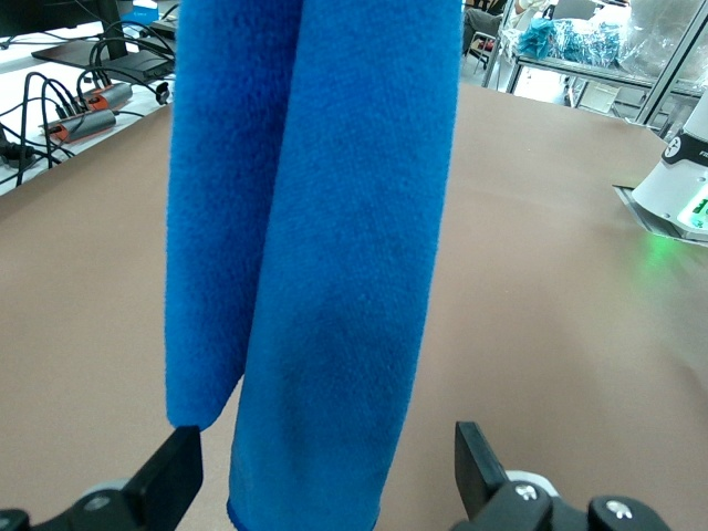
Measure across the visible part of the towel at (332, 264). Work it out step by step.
Physical size ≈ 7.7 cm
Endpoints: (167, 253), (432, 271)
Size in the image = √((432 − 167)² + (271 − 253)²) = 266 px
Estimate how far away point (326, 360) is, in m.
0.127
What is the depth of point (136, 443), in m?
0.327
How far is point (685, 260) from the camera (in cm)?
70.9
